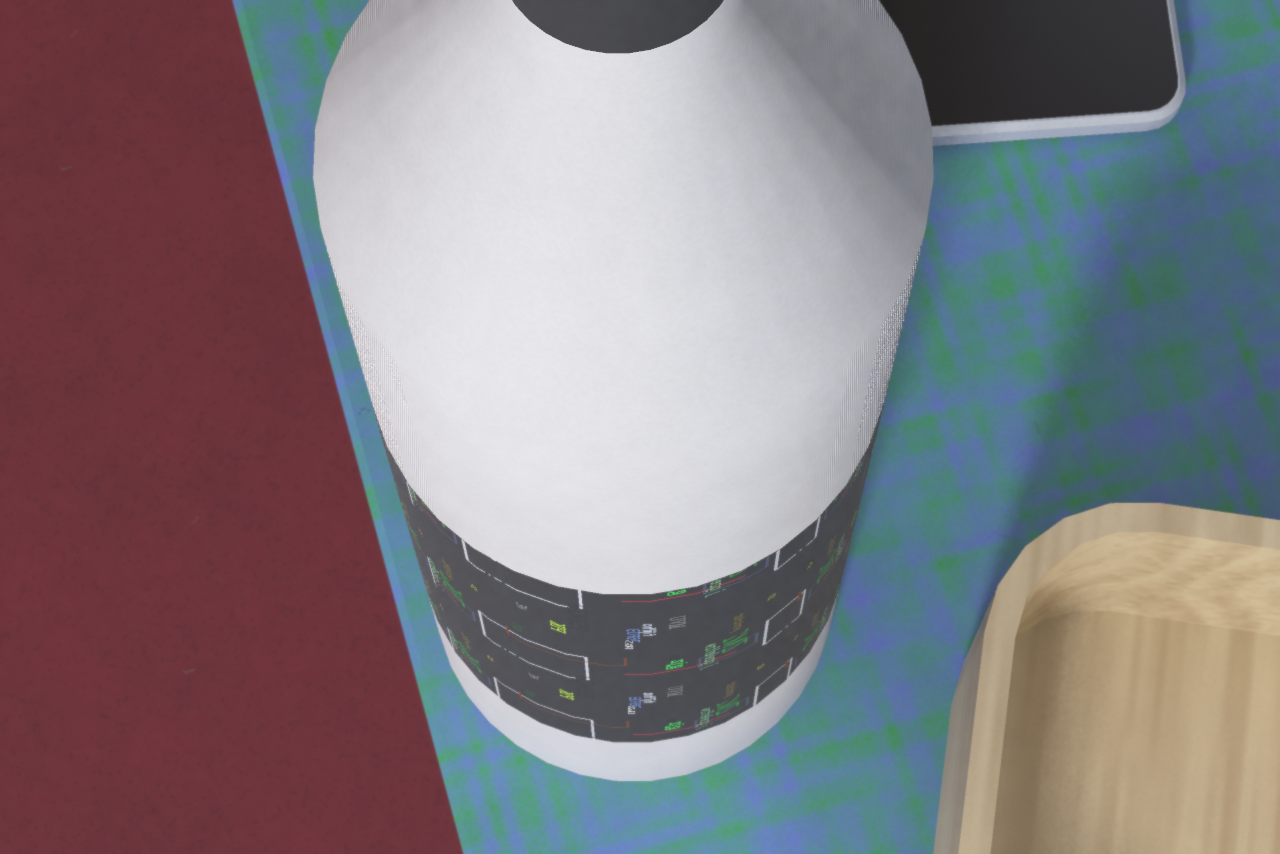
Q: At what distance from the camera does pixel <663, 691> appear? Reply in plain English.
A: It's 526 millimetres away.
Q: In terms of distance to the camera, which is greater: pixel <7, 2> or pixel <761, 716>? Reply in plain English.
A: Pixel <7, 2> is further away.
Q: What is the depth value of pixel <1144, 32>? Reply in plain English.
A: About 652 millimetres.
